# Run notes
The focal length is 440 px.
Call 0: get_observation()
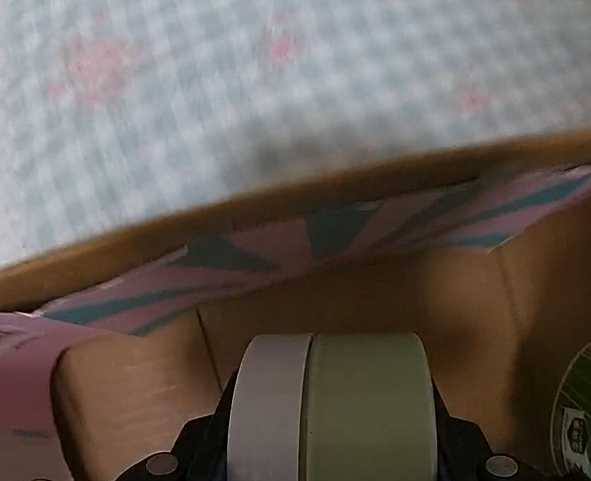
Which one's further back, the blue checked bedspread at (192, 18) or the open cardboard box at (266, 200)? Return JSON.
{"estimate": "blue checked bedspread"}
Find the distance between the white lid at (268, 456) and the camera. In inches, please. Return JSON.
{"estimate_in": 3.1}
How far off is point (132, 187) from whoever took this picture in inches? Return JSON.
{"estimate_in": 7.8}
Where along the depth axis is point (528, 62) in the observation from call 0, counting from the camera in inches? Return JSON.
{"estimate_in": 8.8}
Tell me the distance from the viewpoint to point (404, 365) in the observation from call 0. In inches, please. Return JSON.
{"estimate_in": 3.6}
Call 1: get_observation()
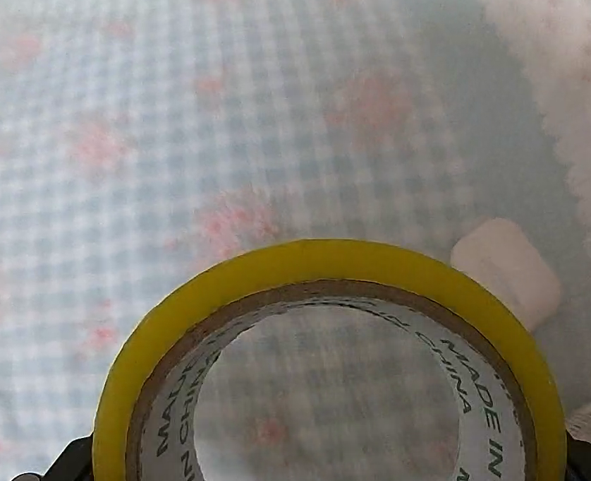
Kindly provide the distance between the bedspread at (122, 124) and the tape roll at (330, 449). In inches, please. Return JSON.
{"estimate_in": 9.2}
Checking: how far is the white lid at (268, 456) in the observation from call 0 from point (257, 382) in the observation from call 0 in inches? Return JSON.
{"estimate_in": 0.7}
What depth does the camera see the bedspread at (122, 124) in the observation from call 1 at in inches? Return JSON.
{"estimate_in": 10.5}
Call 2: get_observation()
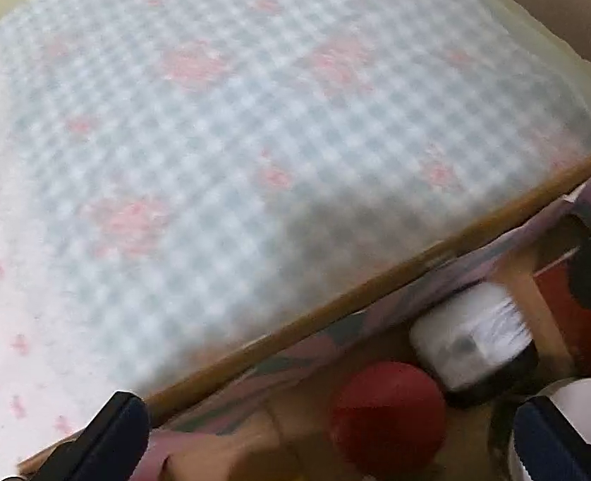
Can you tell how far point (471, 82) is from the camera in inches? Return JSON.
{"estimate_in": 11.2}
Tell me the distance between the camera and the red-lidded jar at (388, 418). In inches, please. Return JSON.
{"estimate_in": 7.5}
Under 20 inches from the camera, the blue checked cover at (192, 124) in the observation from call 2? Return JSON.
{"estimate": true}
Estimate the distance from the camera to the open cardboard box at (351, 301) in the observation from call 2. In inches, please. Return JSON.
{"estimate_in": 5.3}
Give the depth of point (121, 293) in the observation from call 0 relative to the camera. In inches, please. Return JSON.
{"estimate_in": 4.7}
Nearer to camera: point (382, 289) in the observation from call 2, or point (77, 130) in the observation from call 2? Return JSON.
{"estimate": "point (382, 289) in the observation from call 2"}
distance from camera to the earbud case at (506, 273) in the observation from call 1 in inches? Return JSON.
{"estimate_in": 8.5}
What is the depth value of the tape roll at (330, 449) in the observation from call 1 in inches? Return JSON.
{"estimate_in": 7.4}
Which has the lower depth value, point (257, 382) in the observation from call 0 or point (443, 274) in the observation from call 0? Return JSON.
{"estimate": "point (257, 382) in the observation from call 0"}
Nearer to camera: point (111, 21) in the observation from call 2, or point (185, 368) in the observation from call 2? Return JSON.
{"estimate": "point (185, 368) in the observation from call 2"}
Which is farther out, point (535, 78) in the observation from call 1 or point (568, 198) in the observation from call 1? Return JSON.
{"estimate": "point (535, 78) in the observation from call 1"}
